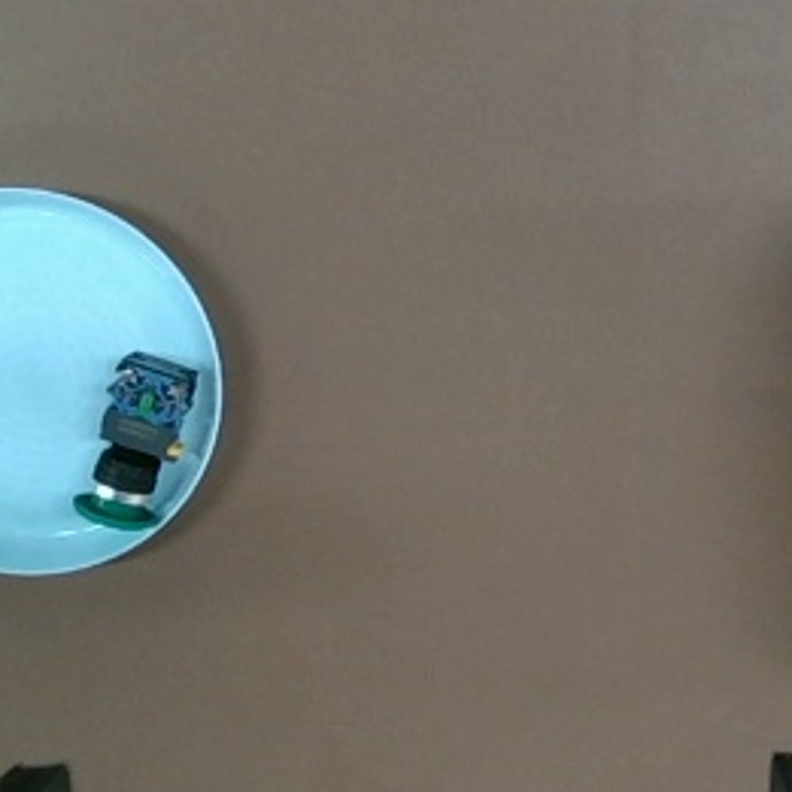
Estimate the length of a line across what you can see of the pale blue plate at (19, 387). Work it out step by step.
Real size ≈ 18.3 cm
Endpoints: (19, 189), (19, 572)
Size in pixels = 572 − 189 = 383 px
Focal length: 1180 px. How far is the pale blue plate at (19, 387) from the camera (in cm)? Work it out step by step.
Distance from the camera = focal length × real size ÷ size in pixels = 1180 × 18.3 ÷ 383 = 56.4 cm
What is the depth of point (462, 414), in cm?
58.1
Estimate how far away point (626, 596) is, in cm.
60.0
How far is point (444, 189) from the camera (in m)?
0.564
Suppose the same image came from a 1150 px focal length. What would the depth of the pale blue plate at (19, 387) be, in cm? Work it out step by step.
Distance from the camera = focal length × real size ÷ size in pixels = 1150 × 18.3 ÷ 383 = 54.9 cm
